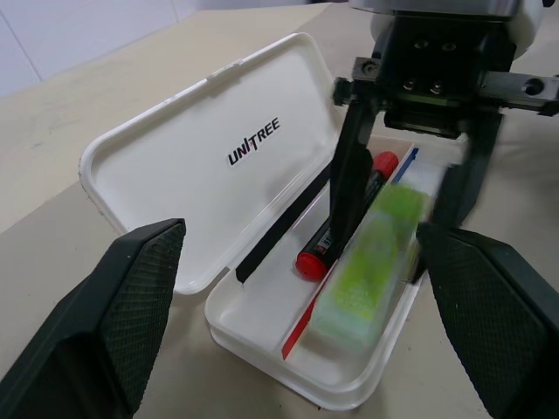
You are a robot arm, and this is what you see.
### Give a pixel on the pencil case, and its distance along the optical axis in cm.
(219, 167), 19.7 cm

